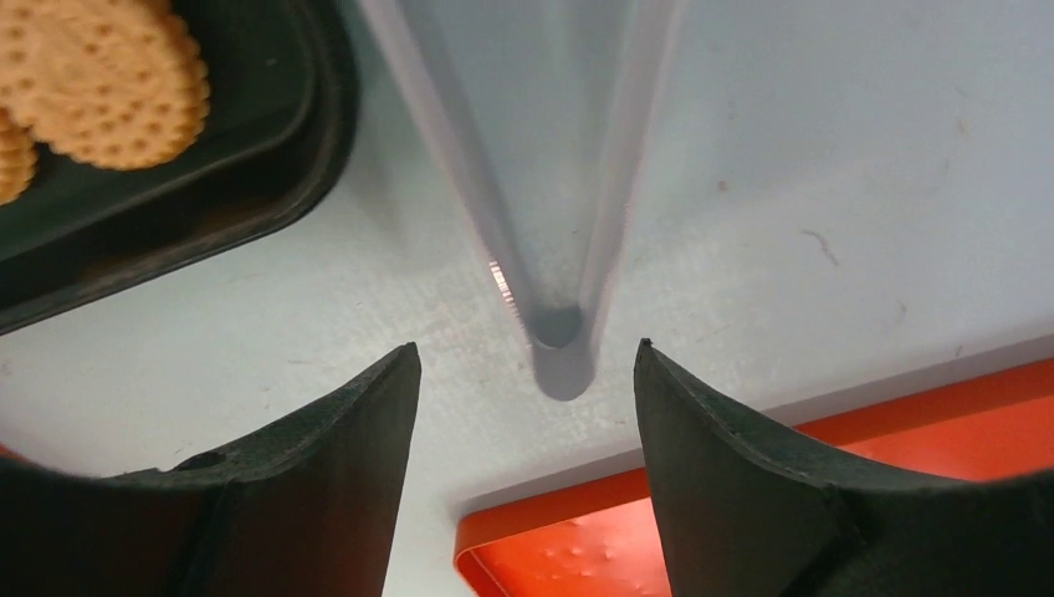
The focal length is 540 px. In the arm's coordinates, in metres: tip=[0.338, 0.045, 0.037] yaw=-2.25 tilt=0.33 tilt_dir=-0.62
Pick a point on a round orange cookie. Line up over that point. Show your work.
Round orange cookie: at (103, 87)
Going straight down, the gripper lands at: (527, 307)
Gap right in the picture: about -0.098 m
Gap up in the picture: about 0.069 m
Picture right, in the arm's axes = (cos(yaw), sin(yaw)) = (cos(-2.25), sin(-2.25)) = (-0.628, -0.778)
Picture up, in the arm's axes = (-sin(yaw), cos(yaw)) = (0.778, -0.628)
Move = gap right * picture right + gap up * picture up = -0.098 * (-0.628, -0.778) + 0.069 * (0.778, -0.628) = (0.115, 0.033) m
Goal = tip + move = (0.338, 0.045) + (0.115, 0.033) = (0.453, 0.078) m
Length of the move = sqrt(0.115^2 + 0.033^2) = 0.120 m
Lined up before the move (within 0.02 m)? 0.120 >= 0.02, so no
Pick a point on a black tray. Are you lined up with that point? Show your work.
Black tray: at (103, 229)
Going straight down, the gripper lands at: (527, 307)
Gap right in the picture: about -0.120 m
Gap up in the picture: about 0.029 m
Picture right, in the arm's axes = (cos(yaw), sin(yaw)) = (cos(-2.25), sin(-2.25)) = (-0.628, -0.778)
Picture up, in the arm's axes = (-sin(yaw), cos(yaw)) = (0.778, -0.628)
Move = gap right * picture right + gap up * picture up = -0.120 * (-0.628, -0.778) + 0.029 * (0.778, -0.628) = (0.098, 0.075) m
Goal = tip + move = (0.338, 0.045) + (0.098, 0.075) = (0.436, 0.120) m
Length of the move = sqrt(0.098^2 + 0.075^2) = 0.123 m
Lined up (within 0.02 m)? 0.123 >= 0.02, so no
